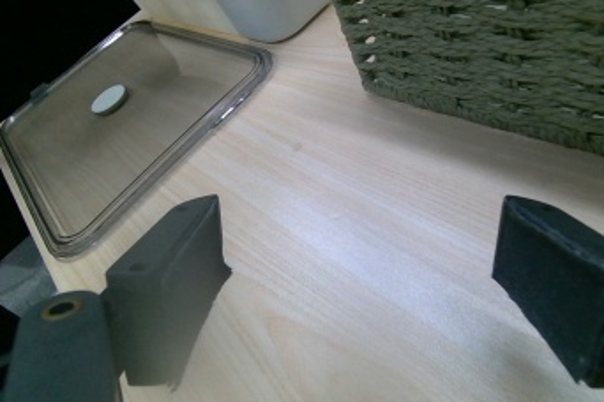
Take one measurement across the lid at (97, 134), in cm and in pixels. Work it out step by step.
Actual size ≈ 20.3 cm
Endpoints: (27, 201), (203, 35)
Size in the image = √((203 − 27)² + (201 − 35)²) = 242 px
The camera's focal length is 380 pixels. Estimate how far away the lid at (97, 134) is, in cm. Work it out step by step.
Distance = focal length × actual size / size in the image = 380 × 20.3 / 242 = 31.9 cm
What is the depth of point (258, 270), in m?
0.180
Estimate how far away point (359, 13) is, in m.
0.180
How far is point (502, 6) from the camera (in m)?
0.132
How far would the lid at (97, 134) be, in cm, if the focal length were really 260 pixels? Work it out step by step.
Distance = focal length × actual size / size in the image = 260 × 20.3 / 242 = 21.8 cm
